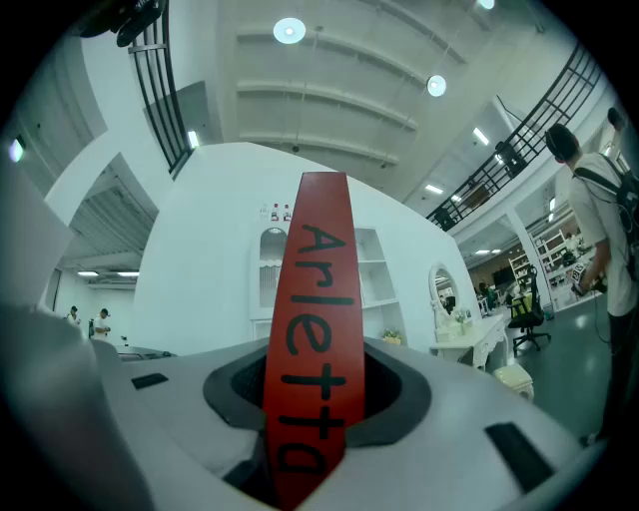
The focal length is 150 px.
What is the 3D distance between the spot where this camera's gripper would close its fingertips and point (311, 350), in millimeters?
39

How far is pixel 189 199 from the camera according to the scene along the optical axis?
1168 millimetres

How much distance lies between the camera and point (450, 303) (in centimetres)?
142.4

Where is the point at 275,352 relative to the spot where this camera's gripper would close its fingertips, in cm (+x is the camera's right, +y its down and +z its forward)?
(-1.6, -0.5, -3.9)

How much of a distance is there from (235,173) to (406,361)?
2.053m

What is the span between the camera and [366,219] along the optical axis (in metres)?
1.650

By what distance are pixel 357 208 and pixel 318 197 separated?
1730 millimetres

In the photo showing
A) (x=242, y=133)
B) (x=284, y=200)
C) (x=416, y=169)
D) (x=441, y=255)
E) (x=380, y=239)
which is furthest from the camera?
(x=416, y=169)

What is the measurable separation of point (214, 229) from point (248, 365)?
54.04 inches

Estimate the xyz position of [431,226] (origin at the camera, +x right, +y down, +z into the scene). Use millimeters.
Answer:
(1753, -500, 2028)

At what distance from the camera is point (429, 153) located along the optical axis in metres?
4.003

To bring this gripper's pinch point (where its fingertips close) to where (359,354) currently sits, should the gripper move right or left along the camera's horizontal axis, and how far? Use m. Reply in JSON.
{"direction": "right", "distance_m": 0.027}

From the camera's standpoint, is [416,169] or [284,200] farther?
[416,169]

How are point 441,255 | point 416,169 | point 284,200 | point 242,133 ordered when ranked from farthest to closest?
1. point 416,169
2. point 242,133
3. point 441,255
4. point 284,200

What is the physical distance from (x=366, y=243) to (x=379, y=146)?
5.472 m

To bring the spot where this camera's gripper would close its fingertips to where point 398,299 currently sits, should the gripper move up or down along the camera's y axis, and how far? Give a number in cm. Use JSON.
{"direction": "down", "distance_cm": 25.6}

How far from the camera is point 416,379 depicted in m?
0.046

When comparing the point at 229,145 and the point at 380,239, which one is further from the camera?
the point at 229,145

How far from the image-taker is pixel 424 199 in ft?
17.701

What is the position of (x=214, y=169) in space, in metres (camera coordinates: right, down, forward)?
(-1.295, -1.082, 1.453)

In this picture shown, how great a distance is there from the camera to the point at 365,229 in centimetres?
123.6

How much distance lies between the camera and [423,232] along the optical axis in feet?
6.167

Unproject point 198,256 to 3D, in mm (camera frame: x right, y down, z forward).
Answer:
(-923, -6, 954)

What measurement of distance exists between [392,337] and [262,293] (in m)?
0.938

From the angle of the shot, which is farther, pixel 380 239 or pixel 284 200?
pixel 284 200

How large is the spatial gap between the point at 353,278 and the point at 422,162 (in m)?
6.693

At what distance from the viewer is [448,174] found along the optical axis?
420.7 centimetres
